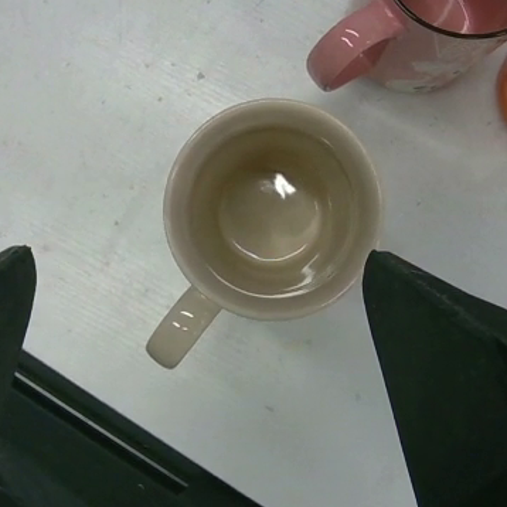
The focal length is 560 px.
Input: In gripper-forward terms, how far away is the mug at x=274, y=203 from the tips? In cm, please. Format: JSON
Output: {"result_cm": 14.5}
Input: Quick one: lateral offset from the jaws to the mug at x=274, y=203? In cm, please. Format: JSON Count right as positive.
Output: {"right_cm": 4.5}
